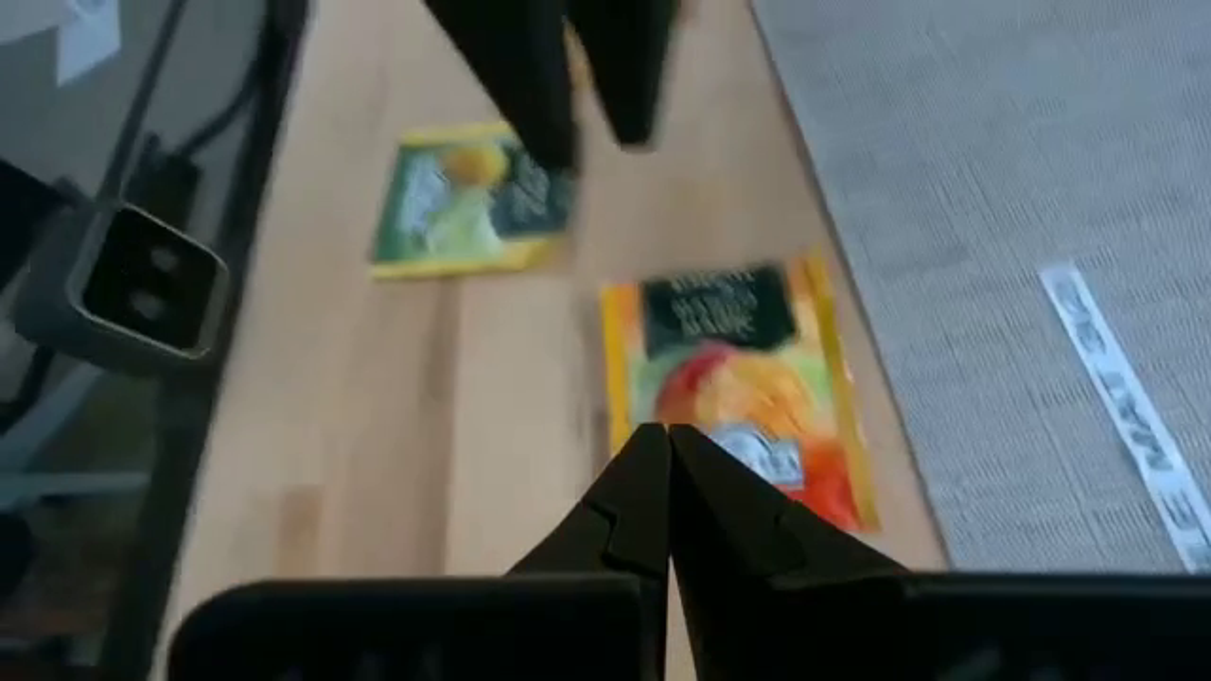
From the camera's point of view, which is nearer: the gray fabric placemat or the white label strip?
white label strip
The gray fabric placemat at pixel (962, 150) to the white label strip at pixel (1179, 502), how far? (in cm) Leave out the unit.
10.6
